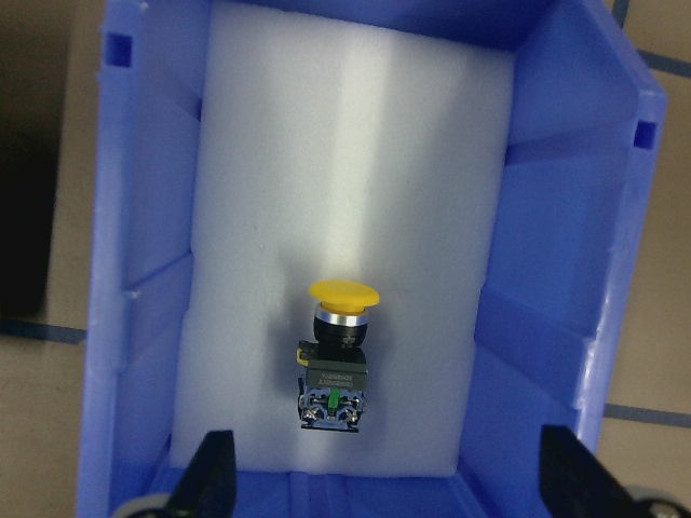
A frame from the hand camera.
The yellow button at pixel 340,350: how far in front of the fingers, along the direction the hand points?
11.3 cm.

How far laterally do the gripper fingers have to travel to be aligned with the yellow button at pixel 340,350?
Left by 1.6 cm.

